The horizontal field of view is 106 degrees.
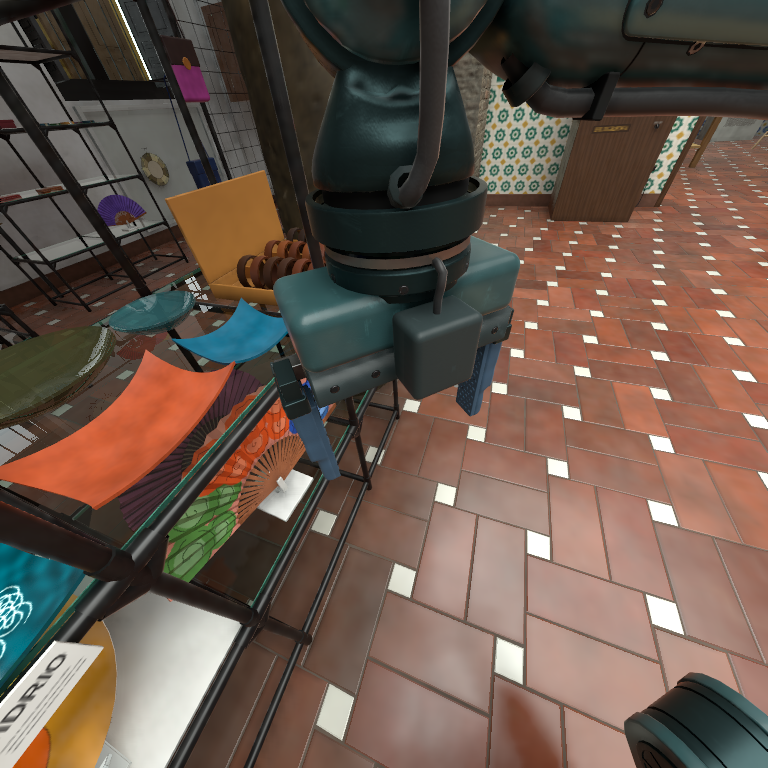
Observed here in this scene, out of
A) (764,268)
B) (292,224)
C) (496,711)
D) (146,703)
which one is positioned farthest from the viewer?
(764,268)

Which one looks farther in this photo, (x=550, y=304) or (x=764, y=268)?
(x=764, y=268)

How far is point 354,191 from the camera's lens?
0.293 ft

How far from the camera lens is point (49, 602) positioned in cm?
21.0

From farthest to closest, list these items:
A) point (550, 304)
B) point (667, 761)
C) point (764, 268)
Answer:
point (764, 268) > point (550, 304) > point (667, 761)

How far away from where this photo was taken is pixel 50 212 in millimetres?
2175

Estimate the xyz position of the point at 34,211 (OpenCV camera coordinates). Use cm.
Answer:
(-256.2, -126.4, 210.0)

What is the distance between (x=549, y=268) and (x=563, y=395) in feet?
3.999

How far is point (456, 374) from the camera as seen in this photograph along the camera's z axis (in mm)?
128

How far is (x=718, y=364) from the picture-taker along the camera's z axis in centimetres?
117.7

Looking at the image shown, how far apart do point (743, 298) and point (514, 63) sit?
236.3cm

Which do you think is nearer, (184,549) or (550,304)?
(184,549)

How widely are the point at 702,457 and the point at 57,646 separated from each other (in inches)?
55.22

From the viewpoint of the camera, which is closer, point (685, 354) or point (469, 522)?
point (469, 522)

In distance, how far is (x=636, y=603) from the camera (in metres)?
0.655

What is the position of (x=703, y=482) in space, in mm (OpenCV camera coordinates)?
(936, 289, 840)

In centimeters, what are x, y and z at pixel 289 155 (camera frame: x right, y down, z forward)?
(-10.7, -25.9, 32.5)

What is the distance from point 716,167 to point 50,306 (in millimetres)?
7180

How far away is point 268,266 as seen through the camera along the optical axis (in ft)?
1.658

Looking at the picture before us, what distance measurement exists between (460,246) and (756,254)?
3.061 meters

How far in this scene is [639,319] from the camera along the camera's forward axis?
1.437 metres

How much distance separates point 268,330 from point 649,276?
228.7 cm

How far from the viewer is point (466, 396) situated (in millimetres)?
226
